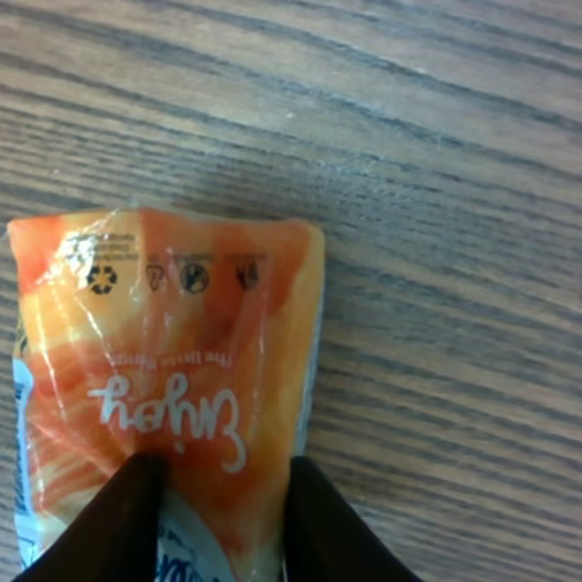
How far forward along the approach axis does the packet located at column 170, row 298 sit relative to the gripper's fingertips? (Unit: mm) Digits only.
5
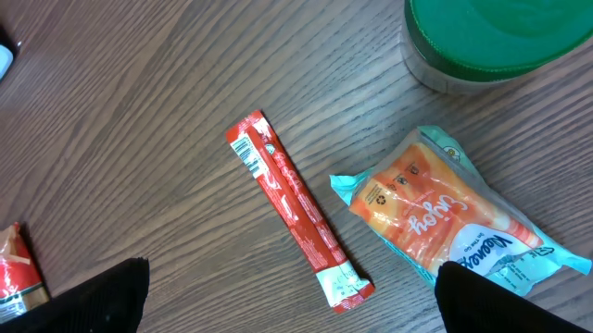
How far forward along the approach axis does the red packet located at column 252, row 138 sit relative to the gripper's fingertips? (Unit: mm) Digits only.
136
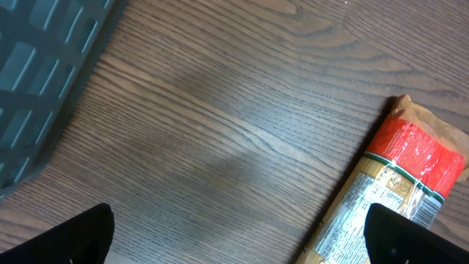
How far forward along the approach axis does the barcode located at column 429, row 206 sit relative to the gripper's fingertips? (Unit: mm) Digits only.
87
